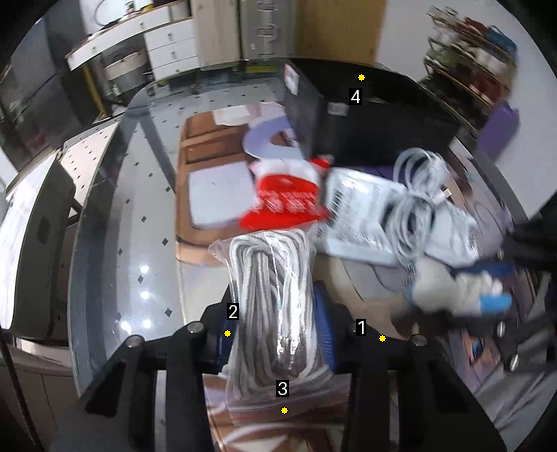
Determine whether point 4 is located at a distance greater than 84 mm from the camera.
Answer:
Yep.
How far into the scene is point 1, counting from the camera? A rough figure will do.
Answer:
Around 69 mm.
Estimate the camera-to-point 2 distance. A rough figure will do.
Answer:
Around 84 mm.
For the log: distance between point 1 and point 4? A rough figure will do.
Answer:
Around 260 mm.
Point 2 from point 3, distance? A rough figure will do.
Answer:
Around 65 mm.
